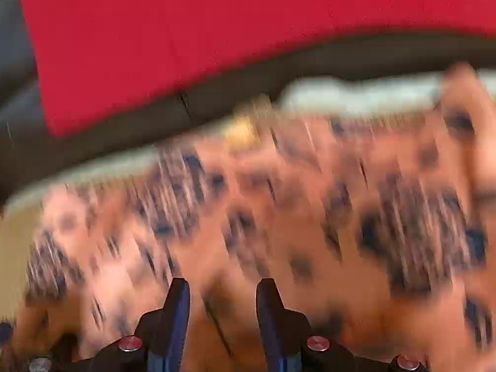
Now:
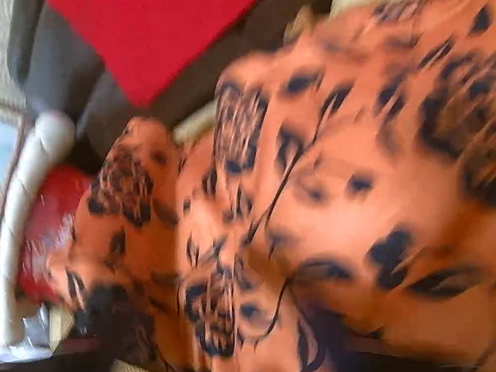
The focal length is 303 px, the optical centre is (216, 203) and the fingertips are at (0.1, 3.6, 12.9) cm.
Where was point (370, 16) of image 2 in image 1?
[330, 131]
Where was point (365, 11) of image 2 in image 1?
[325, 124]
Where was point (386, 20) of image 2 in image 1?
[345, 140]
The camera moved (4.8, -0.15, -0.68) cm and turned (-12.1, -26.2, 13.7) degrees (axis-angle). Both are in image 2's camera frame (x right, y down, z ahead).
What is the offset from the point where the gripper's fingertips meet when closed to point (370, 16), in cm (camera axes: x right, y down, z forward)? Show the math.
Match in image 1: (330, 131)
Lens distortion: too large to triangulate
Depth ~ 14.8 cm
Right of the camera ~ 9.8 cm
Down from the camera ~ -12.0 cm
Offset = (right, down, depth) - fingertips = (9.8, -12.0, 14.8) - (0.1, 3.6, 12.9) = (9.7, -15.6, 1.9) cm
Between the fingers? no
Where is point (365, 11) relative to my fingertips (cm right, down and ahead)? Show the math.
Match in image 1: (325, 124)
Lens distortion: too large to triangulate
Depth ~ 15.0 cm
Right of the camera ~ 9.7 cm
Down from the camera ~ -12.5 cm
Offset = (right, down, depth) - fingertips = (9.7, -12.5, 15.0) - (0.1, 3.6, 12.9) = (9.6, -16.1, 2.1) cm
Between the fingers? no
